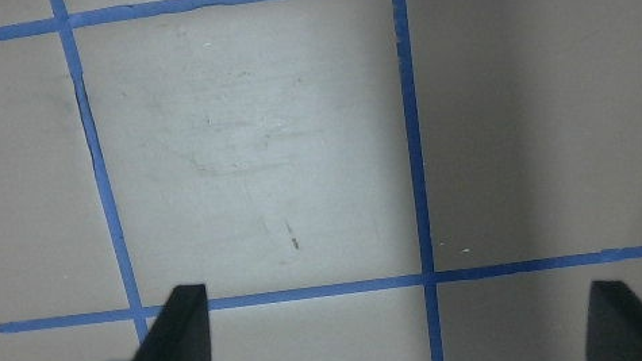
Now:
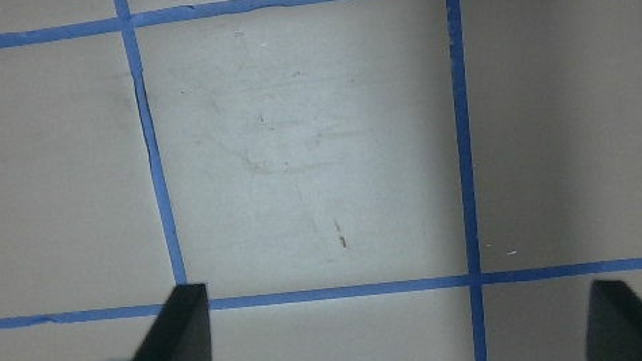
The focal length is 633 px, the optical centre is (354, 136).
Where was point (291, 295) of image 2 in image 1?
[243, 298]
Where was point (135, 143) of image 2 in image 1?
[78, 148]
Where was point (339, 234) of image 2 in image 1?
[291, 236]
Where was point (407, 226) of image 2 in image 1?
[359, 226]
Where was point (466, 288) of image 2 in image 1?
[421, 287]
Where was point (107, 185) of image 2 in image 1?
[50, 191]
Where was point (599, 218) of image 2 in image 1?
[551, 214]
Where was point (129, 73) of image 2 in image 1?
[68, 76]
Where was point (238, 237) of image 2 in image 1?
[187, 241]
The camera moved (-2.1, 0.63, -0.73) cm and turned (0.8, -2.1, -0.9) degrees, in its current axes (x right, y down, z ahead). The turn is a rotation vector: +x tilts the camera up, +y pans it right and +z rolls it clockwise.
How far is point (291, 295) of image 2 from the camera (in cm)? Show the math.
In image 1: (243, 298)
Lens distortion: small
Without the rotation = (243, 298) rotated by (-0.8, 2.1, 0.9) degrees = (264, 305)
Parallax in x = 264 - 291 = -27 px
Pixels from centre = 264 - 354 = -90 px
Depth = (focal length × move right - pixels from centre × move ahead) / parallax = (633 × (-2.1) - (-90) × (-0.73)) / (-27) = (-1329.3 - 65.7) / (-27) = -1395 / (-27) = 51.7 cm
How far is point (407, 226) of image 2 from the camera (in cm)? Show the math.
In image 1: (359, 226)
Lens distortion: small
Without the rotation = (359, 226) rotated by (-0.8, 2.1, 0.9) degrees = (381, 235)
Parallax in x = 381 - 407 = -26 px
Pixels from centre = 381 - 354 = 27 px
Depth = (focal length × move right - pixels from centre × move ahead) / parallax = (633 × (-2.1) - 27 × (-0.73)) / (-26) = (-1329.3 - (-19.71)) / (-26) = -1309.59 / (-26) = 50.4 cm
